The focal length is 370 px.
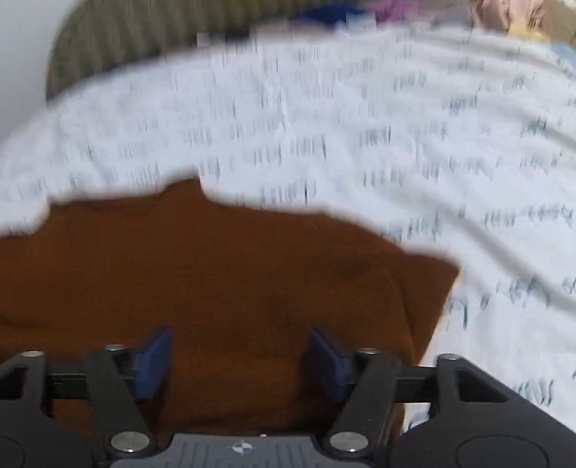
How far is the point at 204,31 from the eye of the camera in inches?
45.58

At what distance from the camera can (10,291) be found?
9.19 inches

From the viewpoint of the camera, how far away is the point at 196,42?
3.723ft

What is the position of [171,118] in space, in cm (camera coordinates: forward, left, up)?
(44.5, 14.7, 15.1)

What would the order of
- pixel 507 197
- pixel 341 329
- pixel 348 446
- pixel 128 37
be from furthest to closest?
pixel 128 37 → pixel 507 197 → pixel 341 329 → pixel 348 446

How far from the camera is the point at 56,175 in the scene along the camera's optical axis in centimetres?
37.2

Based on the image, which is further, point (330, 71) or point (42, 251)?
point (330, 71)

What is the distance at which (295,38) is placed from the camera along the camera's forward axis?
58.1 cm

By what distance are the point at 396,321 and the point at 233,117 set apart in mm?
329

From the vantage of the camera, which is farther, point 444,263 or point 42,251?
point 42,251

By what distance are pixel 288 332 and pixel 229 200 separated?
0.14 m

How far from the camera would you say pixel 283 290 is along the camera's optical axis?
21.2 centimetres

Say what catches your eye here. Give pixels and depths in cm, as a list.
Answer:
- sweater (196, 276): 22.8 cm
- sheet (396, 136): 33.4 cm

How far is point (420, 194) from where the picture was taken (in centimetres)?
26.6

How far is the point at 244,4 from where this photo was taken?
3.921 feet

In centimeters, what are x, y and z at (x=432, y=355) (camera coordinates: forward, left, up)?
(17.0, -7.4, -6.0)

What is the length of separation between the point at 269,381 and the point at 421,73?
0.44 meters

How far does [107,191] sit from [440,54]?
496 mm
